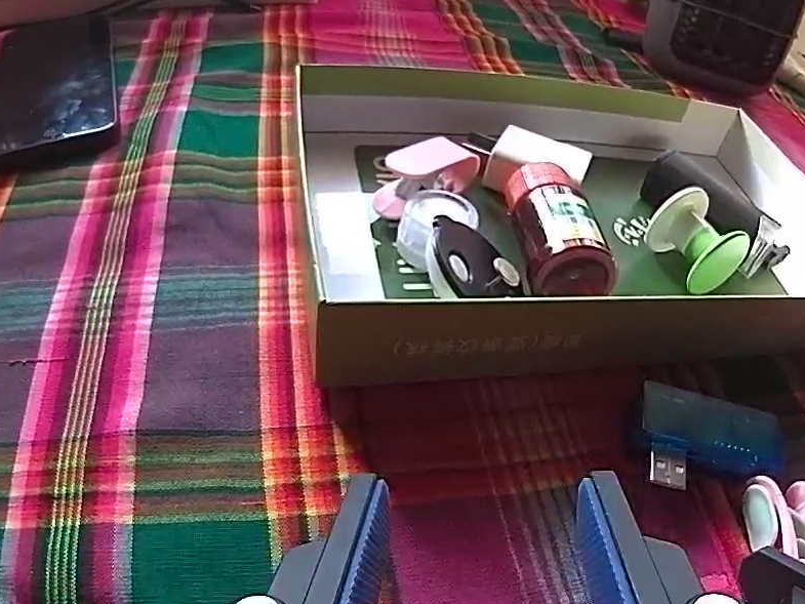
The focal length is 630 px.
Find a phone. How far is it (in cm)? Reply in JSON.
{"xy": [49, 101], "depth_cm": 23.8}
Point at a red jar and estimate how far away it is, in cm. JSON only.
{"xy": [568, 257], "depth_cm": 20.2}
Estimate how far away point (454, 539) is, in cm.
16.0
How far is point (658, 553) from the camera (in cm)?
9.2
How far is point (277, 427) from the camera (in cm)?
17.0
